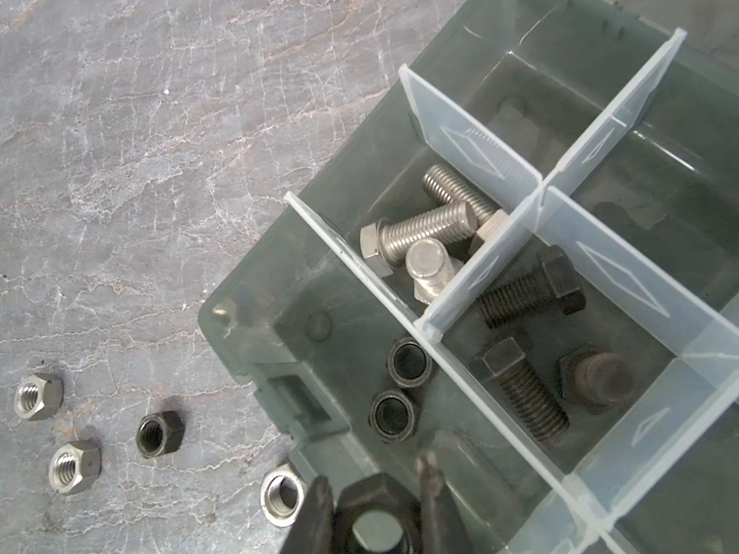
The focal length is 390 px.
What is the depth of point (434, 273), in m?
0.14
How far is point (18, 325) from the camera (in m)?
0.27
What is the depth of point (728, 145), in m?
0.15
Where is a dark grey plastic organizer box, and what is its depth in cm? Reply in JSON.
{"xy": [700, 515], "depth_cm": 14.4}
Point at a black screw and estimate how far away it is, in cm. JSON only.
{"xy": [553, 284], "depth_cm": 15.2}
